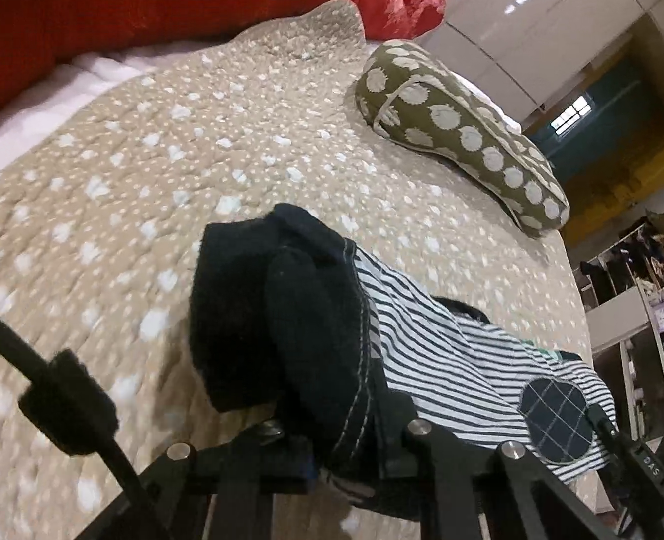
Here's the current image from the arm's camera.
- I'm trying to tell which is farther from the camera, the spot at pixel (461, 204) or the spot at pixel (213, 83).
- the spot at pixel (461, 204)
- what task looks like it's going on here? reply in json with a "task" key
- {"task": "handling or folding a piece of clothing on a bed"}
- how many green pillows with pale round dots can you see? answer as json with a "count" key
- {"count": 1}
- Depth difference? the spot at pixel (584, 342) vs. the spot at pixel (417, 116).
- 5.9 cm
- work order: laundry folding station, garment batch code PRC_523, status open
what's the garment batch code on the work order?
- the garment batch code is PRC_523.
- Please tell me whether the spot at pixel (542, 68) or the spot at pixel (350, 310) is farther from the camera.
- the spot at pixel (542, 68)
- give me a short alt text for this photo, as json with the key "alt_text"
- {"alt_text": "a black gripper over a bed, with a dark and striped piece of clothing bunched up on a beige spotted cover"}
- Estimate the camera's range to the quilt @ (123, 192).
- 15.6 cm
